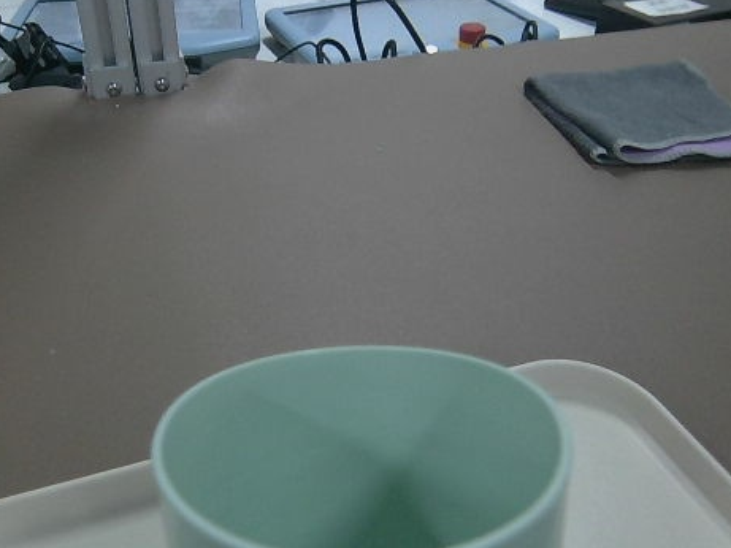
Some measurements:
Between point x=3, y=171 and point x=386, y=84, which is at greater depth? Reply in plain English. Farther: point x=386, y=84
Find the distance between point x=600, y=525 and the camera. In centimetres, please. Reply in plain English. Roughly 24.9 centimetres.
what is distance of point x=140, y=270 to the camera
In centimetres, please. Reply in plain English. Looks like 35.1 centimetres.
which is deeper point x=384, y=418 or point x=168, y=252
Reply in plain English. I'd go with point x=168, y=252.
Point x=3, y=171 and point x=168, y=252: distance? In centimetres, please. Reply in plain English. Close to 13.8 centimetres.
